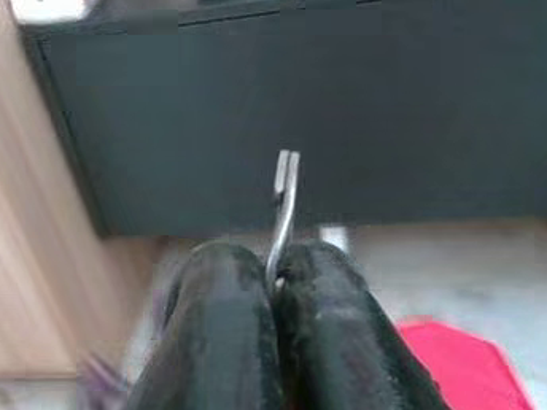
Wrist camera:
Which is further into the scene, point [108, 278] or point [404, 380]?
Looking at point [108, 278] and point [404, 380], the one further back is point [108, 278].
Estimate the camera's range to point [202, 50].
From where the picture was taken, point [202, 50] is about 0.806 m away.
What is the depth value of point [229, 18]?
Point [229, 18] lies at roughly 0.783 m from the camera.
